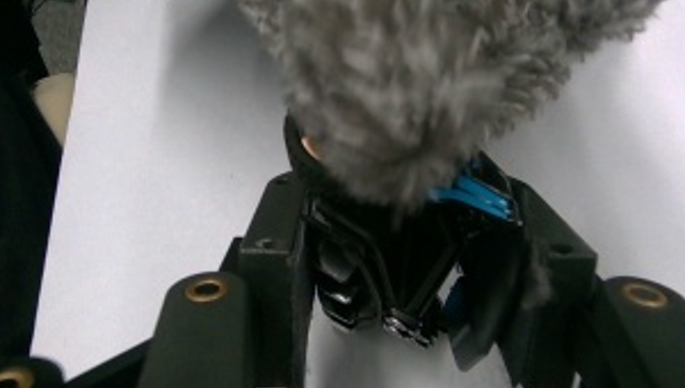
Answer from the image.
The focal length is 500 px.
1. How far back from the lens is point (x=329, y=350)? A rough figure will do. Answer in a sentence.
Point (x=329, y=350) is at a depth of 5 in.
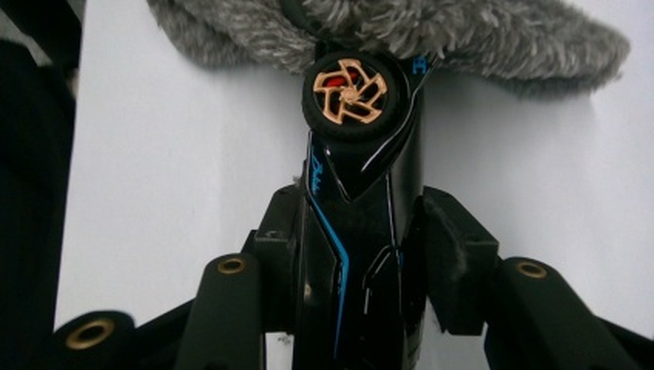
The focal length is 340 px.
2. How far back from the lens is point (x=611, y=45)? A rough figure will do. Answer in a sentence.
Point (x=611, y=45) is at a depth of 5 in.
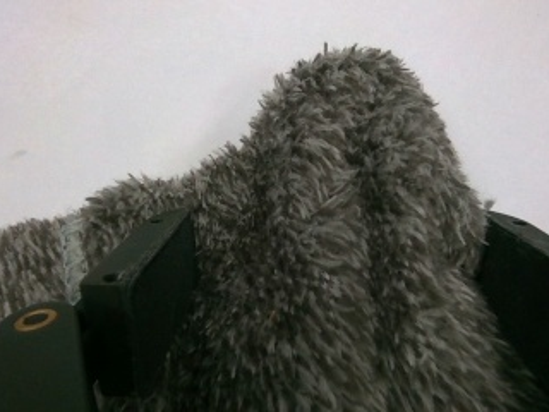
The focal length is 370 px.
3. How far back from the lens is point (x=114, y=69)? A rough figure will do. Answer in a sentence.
Point (x=114, y=69) is at a depth of 6 in.
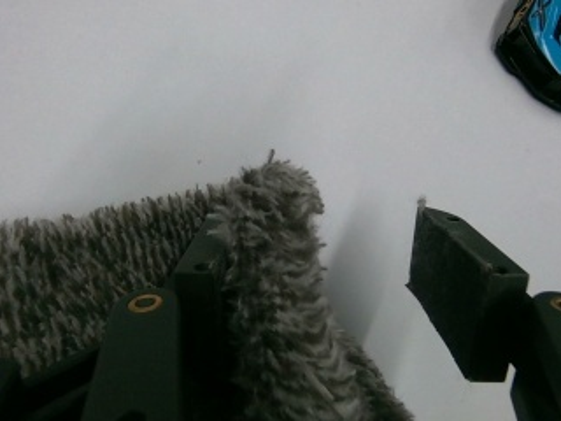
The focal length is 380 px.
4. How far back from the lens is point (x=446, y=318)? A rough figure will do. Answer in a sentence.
Point (x=446, y=318) is at a depth of 3 in.
